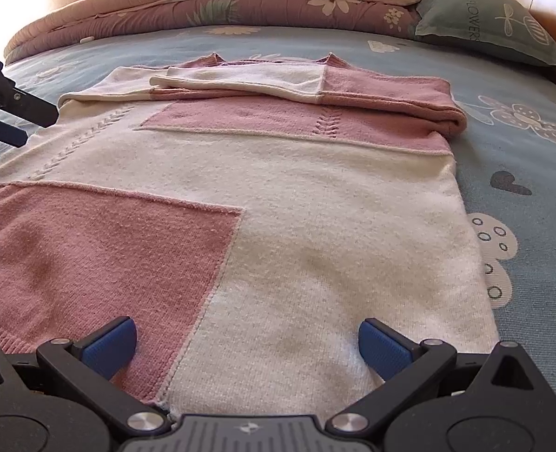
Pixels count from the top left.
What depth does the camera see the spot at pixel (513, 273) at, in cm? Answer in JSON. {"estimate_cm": 17.1}
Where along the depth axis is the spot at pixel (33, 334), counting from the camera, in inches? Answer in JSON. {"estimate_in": 5.3}
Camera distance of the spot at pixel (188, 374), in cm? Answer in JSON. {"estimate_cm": 12.8}
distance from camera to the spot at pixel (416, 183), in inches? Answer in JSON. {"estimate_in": 9.2}
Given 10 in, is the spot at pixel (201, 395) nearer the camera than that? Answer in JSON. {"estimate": true}
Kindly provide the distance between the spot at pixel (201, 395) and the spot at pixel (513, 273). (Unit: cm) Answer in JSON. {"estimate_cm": 18.2}
